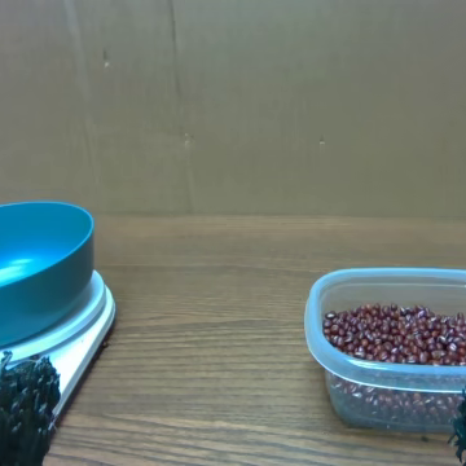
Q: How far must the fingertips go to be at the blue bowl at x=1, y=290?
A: Measured at the fingertips, my distance to the blue bowl is 0.263 m.
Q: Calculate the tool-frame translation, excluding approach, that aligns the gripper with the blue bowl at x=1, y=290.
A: In the tool frame, pointing the fingers straight at the blue bowl at x=1, y=290 calls for a shift of 0.182 m left and 0.085 m down.
